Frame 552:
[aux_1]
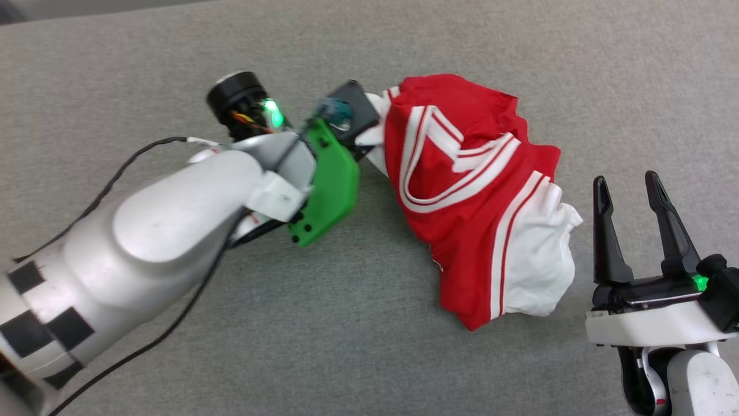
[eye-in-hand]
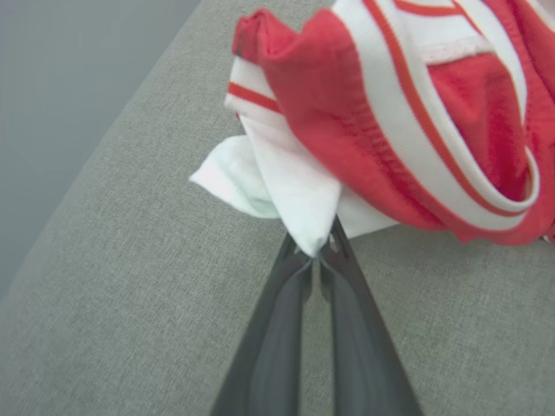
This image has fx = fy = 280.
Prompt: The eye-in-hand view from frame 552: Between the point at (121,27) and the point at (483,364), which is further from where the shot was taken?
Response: The point at (121,27)

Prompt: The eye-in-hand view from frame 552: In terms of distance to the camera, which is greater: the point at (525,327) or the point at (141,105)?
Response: The point at (141,105)

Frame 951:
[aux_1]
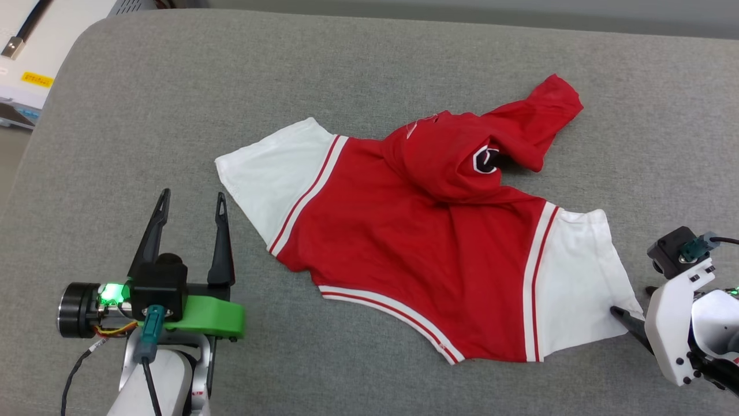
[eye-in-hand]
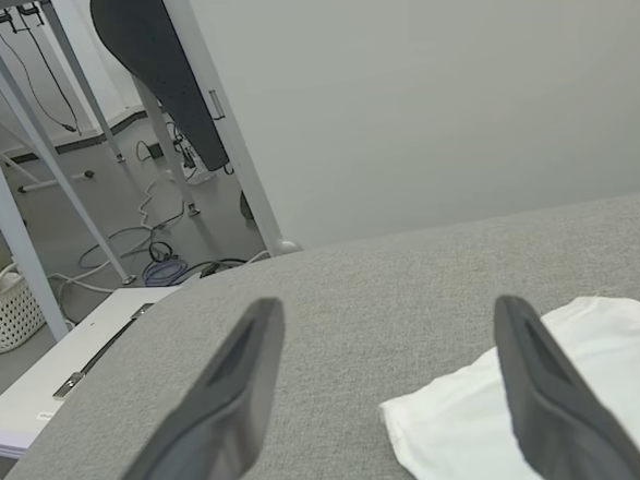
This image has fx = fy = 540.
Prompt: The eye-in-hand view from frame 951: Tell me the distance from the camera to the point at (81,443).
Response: 329 mm

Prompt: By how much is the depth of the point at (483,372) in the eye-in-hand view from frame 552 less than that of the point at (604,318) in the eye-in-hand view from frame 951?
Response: 97 mm

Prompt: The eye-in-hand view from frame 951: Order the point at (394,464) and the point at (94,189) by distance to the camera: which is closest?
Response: The point at (394,464)

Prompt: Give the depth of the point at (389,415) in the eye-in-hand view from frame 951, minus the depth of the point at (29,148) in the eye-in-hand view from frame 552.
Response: -169 mm

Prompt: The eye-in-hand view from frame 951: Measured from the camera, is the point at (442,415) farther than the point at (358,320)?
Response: No

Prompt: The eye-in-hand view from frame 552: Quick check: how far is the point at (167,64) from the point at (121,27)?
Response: 235 mm

